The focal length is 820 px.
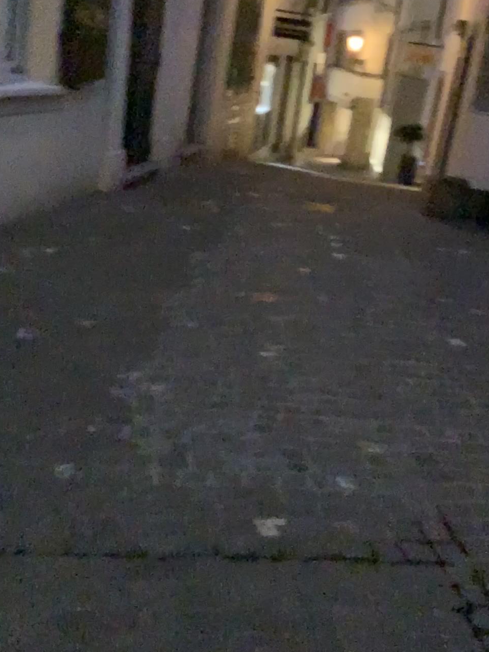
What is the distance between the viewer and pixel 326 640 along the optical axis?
6.77 feet

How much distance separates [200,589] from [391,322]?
9.16 ft

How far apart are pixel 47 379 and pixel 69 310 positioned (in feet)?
2.81

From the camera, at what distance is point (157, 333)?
13.1ft

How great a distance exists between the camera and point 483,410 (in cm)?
361

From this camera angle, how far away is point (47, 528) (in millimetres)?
2323

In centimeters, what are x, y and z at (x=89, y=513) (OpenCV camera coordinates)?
(-45, 54, 243)

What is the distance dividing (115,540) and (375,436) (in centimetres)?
128

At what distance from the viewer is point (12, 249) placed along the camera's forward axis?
16.0 feet

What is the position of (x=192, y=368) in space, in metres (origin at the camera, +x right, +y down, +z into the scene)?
(-0.23, 0.18, 3.63)

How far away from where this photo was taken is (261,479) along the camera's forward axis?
278cm

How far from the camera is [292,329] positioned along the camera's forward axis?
434 centimetres

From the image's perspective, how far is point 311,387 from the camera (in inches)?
143

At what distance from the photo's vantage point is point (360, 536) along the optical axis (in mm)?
2545

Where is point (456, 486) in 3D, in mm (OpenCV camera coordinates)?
(756, 572, 2932)
